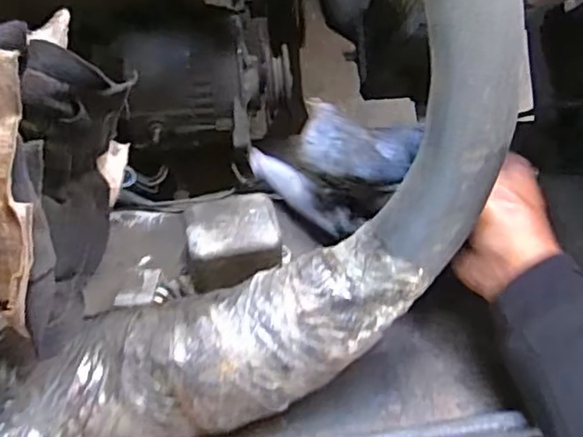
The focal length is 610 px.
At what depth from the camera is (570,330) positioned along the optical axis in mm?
338

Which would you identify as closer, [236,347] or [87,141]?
[87,141]

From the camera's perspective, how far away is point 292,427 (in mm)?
401

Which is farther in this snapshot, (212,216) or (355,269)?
(212,216)

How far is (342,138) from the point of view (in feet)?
1.51

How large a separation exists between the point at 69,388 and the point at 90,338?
2.9 cm

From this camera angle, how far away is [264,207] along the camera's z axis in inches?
17.37

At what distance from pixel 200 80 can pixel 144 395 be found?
1.048 ft

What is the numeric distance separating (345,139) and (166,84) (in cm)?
20.0

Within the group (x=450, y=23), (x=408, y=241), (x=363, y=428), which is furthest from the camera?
(x=363, y=428)

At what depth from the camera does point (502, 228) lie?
0.37 meters

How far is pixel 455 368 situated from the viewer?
43.5cm

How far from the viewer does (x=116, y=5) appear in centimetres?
73.7

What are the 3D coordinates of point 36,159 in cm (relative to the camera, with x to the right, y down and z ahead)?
(-10.5, -2.5, 26.3)

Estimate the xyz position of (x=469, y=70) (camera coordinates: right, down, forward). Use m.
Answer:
(0.090, -0.075, 0.299)

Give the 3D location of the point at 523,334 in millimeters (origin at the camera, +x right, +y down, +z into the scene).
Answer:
(138, 69, 351)

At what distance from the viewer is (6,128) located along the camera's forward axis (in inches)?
10.11

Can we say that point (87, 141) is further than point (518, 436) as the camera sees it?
No

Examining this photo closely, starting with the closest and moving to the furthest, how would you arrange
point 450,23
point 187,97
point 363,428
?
point 450,23 → point 363,428 → point 187,97

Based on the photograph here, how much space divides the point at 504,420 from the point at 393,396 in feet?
0.26

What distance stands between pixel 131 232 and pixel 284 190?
0.13m

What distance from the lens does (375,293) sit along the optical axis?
34.6 cm

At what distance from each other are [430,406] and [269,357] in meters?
0.14
